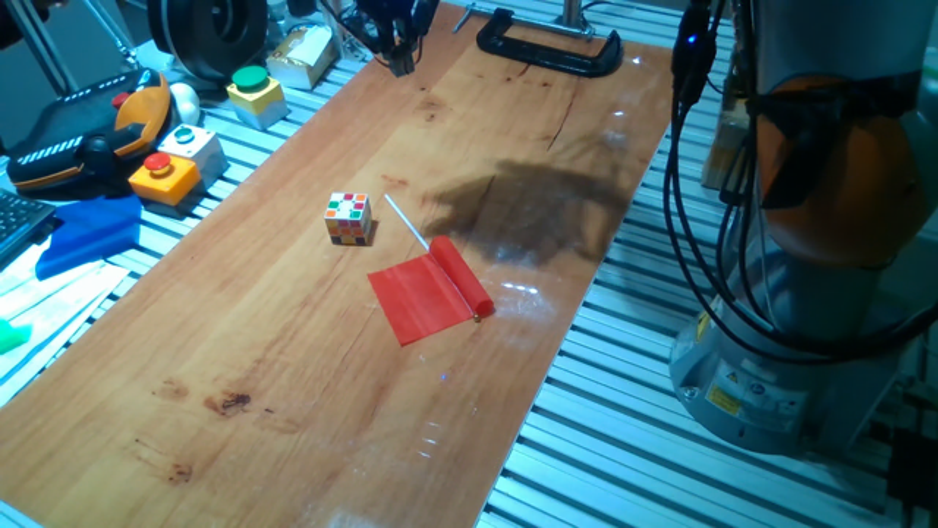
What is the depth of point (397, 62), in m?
0.85
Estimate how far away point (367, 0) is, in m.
0.78
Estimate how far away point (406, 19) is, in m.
0.81
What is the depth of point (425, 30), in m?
0.84
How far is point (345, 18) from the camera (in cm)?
78.8
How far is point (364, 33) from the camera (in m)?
0.80
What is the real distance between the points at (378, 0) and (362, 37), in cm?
4.6
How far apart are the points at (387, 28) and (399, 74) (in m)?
0.07
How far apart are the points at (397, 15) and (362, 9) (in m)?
0.05
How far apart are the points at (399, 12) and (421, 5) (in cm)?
4.0
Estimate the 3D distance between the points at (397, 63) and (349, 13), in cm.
9.0
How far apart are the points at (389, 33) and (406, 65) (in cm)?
6.4
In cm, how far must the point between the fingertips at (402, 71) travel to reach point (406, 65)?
1.0
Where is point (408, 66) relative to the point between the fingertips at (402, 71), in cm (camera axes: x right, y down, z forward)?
0.8, -0.4, -0.7
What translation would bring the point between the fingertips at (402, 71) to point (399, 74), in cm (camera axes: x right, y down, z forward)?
-0.2, 0.7, -1.3
